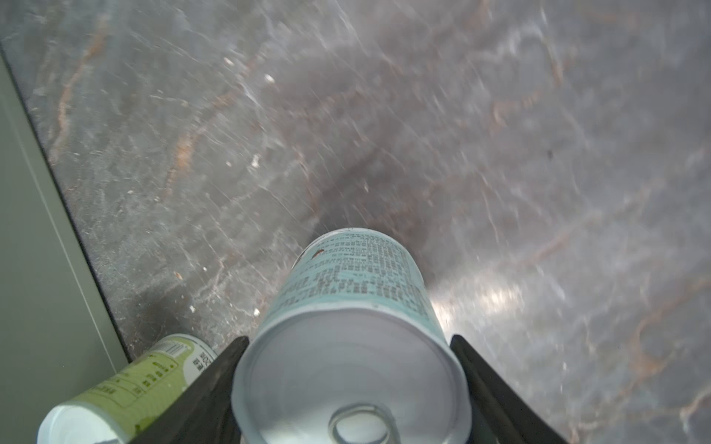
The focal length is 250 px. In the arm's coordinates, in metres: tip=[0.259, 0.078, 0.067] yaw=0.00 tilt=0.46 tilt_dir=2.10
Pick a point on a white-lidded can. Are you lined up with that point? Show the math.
White-lidded can: at (107, 415)
Going straight down, the gripper lands at: (346, 354)
Offset right in the picture ≈ -0.123 m
Offset up in the picture ≈ -0.047 m
Picture right, in the arm's axes = (cos(yaw), sin(yaw)) = (cos(0.00), sin(0.00)) = (1.000, 0.000)
Picture up, in the arm's axes = (-sin(yaw), cos(yaw)) = (0.000, 1.000)
Move = offset right × picture right + offset up × picture up = -0.123 × (1.000, 0.000) + (-0.047) × (0.000, 1.000) = (-0.123, -0.047) m
Goal = tip + move = (0.259, 0.078) + (-0.123, -0.047) = (0.136, 0.031) m
Distance to move = √((-0.123)² + (-0.047)²) = 0.132 m
Lined up (within 0.02 m)? 0.132 ≥ 0.02, so no
